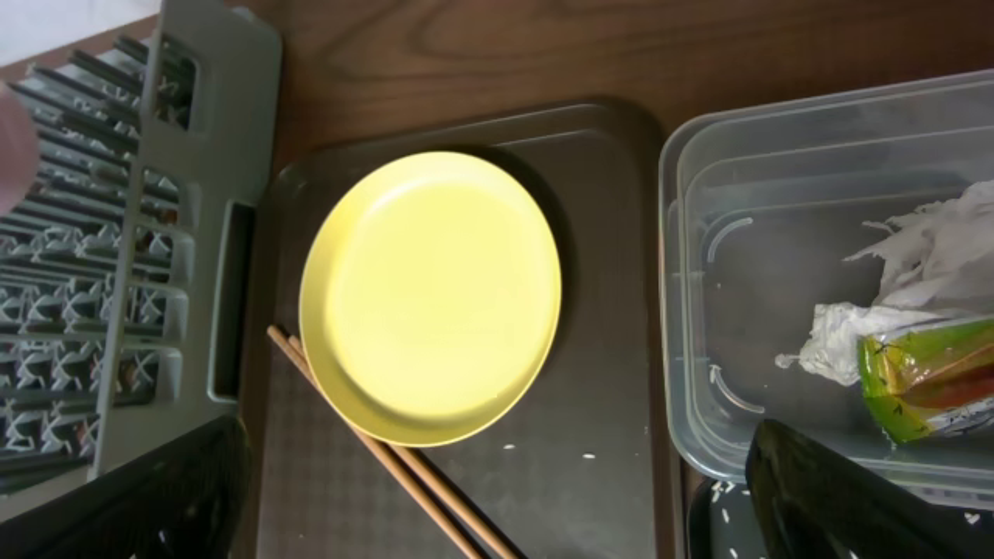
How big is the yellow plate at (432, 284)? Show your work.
Actual size ≈ 18.6 cm
Edge pixels: (430, 152), (430, 444)
Apparent size = 444 − 152 = 292 px
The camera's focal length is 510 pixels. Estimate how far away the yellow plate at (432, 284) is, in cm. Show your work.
Depth = focal length × actual size / apparent size = 510 × 18.6 / 292 = 32.5 cm
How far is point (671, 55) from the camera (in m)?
0.304
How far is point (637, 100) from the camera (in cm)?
30.7
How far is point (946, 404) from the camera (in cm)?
19.8
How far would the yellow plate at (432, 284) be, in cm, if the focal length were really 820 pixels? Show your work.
Depth = focal length × actual size / apparent size = 820 × 18.6 / 292 = 52.2 cm
